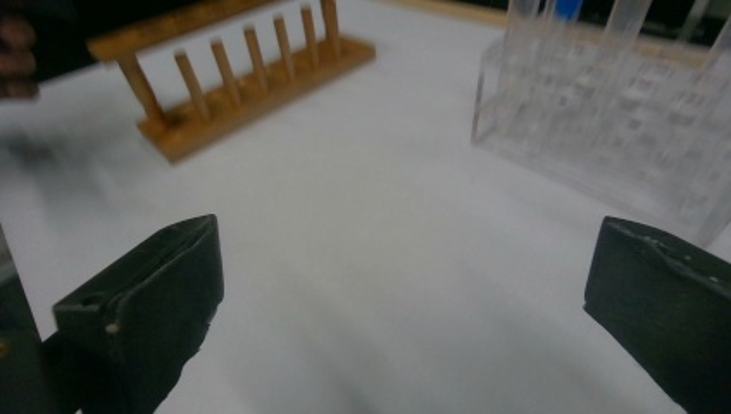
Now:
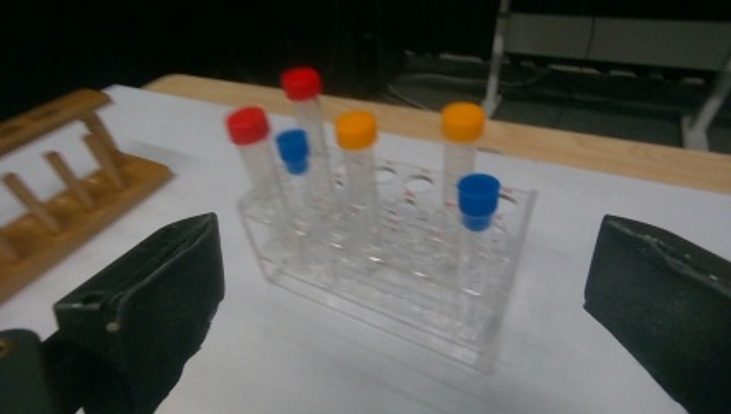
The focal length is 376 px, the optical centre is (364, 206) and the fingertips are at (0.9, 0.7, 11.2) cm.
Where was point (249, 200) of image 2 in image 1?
[493, 50]
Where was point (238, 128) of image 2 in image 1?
out of view
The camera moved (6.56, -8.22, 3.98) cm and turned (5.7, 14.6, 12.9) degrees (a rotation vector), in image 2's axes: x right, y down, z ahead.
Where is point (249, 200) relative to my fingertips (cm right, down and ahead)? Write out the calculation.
Match in image 1: (493, 50)
Lens distortion: small
With the camera's turn undone = (493, 50) rotated by (-5.7, -14.6, -12.9) degrees = (360, 85)
Shift in y = 85 - 200 = -115 px
Pixels from centre = 85 - 206 = -121 px
Depth = (focal length * move down - pixels from centre * move ahead) / shift = (376 * (-8.22) - (-121) * 3.98) / (-115) = (-3090.72 - (-481.58)) / (-115) = -2609.14 / (-115) = 22.7 cm
Right of the camera = (x - centre x) * depth / focal length = (249 - 364) * 22.7 / 376 = -6.9 cm
Down from the camera = (y - centre y) * depth / focal length = (200 - 206) * 22.7 / 376 = -0.4 cm
From the fingertips = (right, down, depth) - fingertips = (-6.9, -0.4, 22.7) - (0.9, 0.7, 11.2) = (-7.8, -1.1, 11.5) cm
Between the fingers? no
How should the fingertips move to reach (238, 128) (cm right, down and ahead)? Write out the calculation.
Match in image 1: out of view, so can't triangulate
Estimated depth: about 17.8 cm
Right of the camera = (x - centre x) * depth / focal length = (238 - 364) * 17.8 / 376 = -6.0 cm
Down from the camera = (y - centre y) * depth / focal length = (128 - 206) * 17.8 / 376 = -3.7 cm
From the fingertips = (right, down, depth) - fingertips = (-6.0, -3.7, 17.8) - (0.9, 0.7, 11.2) = (-6.9, -4.4, 6.6) cm
Between the fingers? no
